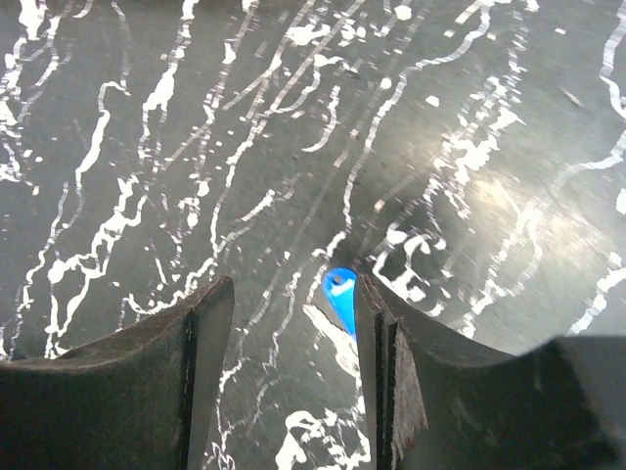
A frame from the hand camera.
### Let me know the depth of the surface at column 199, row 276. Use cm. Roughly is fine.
26 cm

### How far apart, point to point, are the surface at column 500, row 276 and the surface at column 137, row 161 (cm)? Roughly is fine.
24 cm

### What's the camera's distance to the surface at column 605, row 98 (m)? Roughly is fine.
0.18 m

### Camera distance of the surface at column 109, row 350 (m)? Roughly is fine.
0.07 m

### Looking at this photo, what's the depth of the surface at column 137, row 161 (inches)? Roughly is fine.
10 in

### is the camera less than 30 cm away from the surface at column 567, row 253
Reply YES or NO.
YES

